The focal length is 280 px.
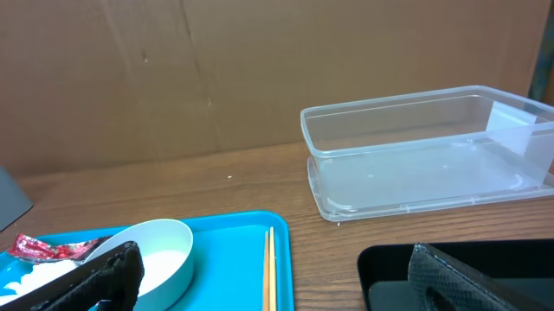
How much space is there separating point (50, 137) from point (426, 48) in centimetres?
83.6

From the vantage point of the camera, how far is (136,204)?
1.630ft

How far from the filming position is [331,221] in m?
0.379

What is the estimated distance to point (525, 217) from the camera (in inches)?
13.12

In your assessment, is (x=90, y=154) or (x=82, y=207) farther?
(x=90, y=154)

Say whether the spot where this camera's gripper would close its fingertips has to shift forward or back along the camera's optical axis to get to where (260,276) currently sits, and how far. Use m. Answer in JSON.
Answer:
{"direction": "forward", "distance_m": 0.218}

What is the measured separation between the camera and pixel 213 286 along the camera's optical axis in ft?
1.017

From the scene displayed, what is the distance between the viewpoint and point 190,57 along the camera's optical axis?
554 millimetres

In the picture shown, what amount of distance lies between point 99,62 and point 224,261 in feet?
1.584

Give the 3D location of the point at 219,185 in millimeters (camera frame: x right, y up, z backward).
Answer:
(-101, -57, -516)

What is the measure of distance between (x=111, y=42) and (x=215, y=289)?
504 millimetres

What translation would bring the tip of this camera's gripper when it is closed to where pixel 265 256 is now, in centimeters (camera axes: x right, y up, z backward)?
(-1.1, -8.7, -24.0)

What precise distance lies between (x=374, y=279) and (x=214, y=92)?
0.458 meters

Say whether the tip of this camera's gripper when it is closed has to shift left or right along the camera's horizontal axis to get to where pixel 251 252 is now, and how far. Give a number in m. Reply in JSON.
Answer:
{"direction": "left", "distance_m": 0.028}

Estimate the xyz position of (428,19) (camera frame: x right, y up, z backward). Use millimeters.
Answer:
(288, 252, -519)

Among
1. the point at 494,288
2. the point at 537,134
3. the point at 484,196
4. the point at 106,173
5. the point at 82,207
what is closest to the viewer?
the point at 494,288

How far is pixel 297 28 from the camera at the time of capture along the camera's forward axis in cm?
52.8

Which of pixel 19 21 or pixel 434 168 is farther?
pixel 19 21

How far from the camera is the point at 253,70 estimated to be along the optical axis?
0.565 metres

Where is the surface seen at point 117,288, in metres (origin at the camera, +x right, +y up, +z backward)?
(-0.046, -0.039, -0.081)

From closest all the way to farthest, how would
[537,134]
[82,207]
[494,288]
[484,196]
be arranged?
[494,288] < [537,134] < [484,196] < [82,207]

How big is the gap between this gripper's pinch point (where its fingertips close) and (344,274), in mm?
239

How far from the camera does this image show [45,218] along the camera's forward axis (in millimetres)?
501

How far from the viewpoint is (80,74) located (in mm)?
573

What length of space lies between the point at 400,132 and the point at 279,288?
0.350 m

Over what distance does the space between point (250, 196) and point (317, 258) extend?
0.575 feet
